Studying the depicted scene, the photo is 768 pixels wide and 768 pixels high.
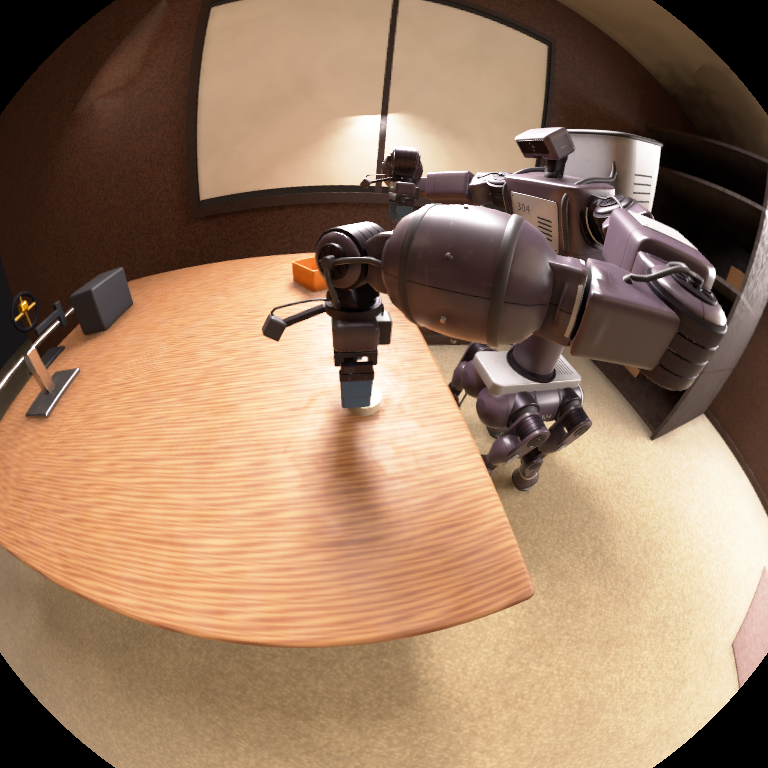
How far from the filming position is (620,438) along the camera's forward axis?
144.2cm

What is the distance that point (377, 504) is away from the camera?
325 millimetres

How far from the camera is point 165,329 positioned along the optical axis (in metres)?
0.602

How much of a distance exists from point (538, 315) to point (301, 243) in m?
1.585

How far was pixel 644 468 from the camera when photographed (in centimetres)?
124.1

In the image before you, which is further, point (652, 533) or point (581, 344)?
point (652, 533)

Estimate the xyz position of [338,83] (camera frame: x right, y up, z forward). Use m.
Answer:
(-0.226, 1.494, 0.816)

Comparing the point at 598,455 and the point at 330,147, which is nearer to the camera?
the point at 330,147

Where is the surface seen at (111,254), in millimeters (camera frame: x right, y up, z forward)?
(-1809, 859, 1102)

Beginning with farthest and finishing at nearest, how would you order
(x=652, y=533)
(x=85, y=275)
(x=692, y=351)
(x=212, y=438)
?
(x=85, y=275) > (x=652, y=533) > (x=212, y=438) > (x=692, y=351)

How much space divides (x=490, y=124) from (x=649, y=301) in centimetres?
170.6

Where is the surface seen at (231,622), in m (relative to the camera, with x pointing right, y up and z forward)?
(-0.160, -0.250, 0.190)

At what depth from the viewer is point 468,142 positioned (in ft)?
3.650

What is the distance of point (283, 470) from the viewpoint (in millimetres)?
349

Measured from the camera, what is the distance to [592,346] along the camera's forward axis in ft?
0.590

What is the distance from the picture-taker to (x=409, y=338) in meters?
0.620

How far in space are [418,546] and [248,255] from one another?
1699 millimetres

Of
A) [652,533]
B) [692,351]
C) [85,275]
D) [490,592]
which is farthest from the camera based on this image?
[85,275]

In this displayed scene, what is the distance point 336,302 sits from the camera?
0.964 feet

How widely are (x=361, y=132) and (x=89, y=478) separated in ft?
5.479

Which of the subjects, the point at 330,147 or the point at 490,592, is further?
the point at 330,147

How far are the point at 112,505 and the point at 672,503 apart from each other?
245.3cm

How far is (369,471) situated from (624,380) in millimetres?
2589
